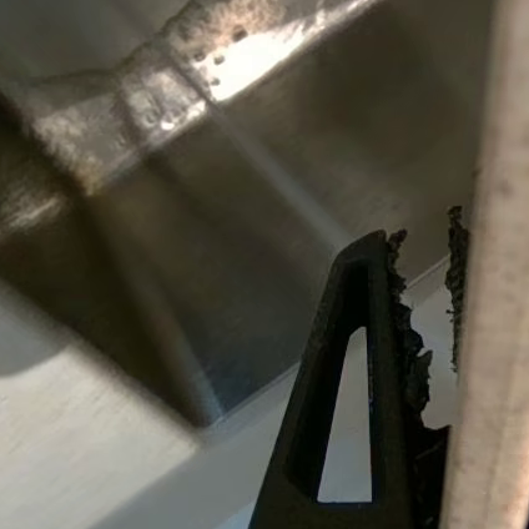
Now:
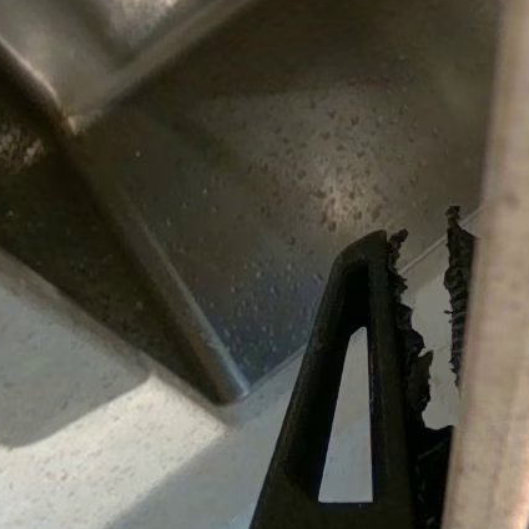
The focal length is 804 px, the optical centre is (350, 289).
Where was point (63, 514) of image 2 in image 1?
[57, 509]
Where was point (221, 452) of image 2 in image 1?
[198, 468]
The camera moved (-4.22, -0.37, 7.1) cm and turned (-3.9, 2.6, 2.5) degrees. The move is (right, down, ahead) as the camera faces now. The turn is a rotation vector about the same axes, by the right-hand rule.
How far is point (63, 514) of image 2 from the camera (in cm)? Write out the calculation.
Same point in image 1: (57, 509)
Lens distortion: small
Without the rotation = (57, 509) rotated by (3.9, -2.6, -2.5) degrees = (29, 468)
Disparity in y = 468 − 514 = -46 px
Pixels from centre = 468 − 289 = 179 px
Depth = (focal length × move down − pixels from centre × move ahead) ÷ disparity = (804 × (-0.37) − 179 × 7.1) ÷ (-46) = (-297.48 − 1270.9) ÷ (-46) = -1568.38 ÷ (-46) = 34.1 cm
